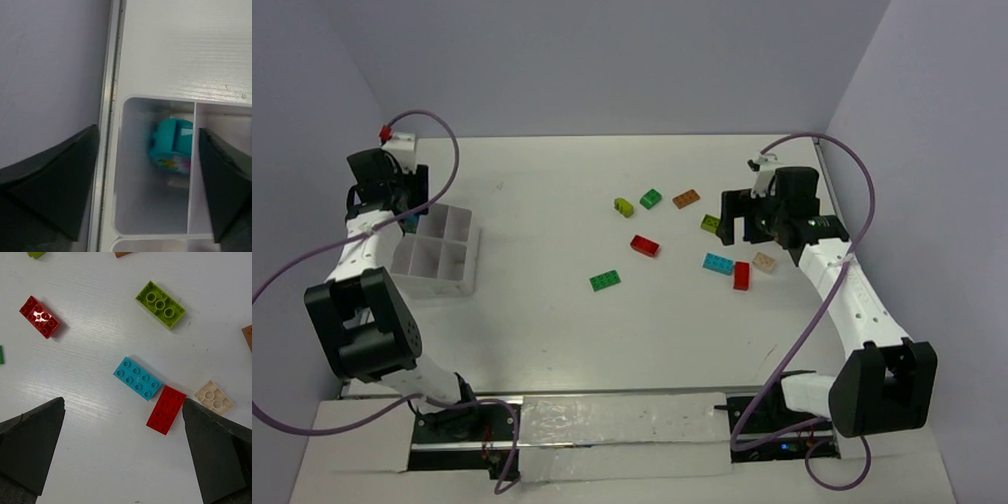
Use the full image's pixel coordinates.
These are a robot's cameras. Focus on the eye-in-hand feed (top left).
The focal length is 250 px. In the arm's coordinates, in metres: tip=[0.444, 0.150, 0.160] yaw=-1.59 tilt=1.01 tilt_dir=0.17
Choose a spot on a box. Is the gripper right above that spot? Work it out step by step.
Box: at (220, 105)
Where the gripper would land: (174, 130)
Error right in the image ≈ 0.041 m
Error up in the image ≈ 0.020 m
Image right, in the arm's axes = (cos(yaw), sin(yaw)) = (cos(-1.59), sin(-1.59)) = (-0.019, -1.000)
Image up, in the arm's axes = (-sin(yaw), cos(yaw)) = (1.000, -0.019)
Move = error right × image right + error up × image up = 0.041 × (-0.019, -1.000) + 0.020 × (1.000, -0.019) = (0.019, -0.041) m
Target = tip + move = (0.444, 0.150) + (0.019, -0.041) = (0.463, 0.109) m
Distance to move = √(0.019² + (-0.041)²) = 0.045 m
Lined up (within 0.02 m)? 0.045 ≥ 0.02, so no
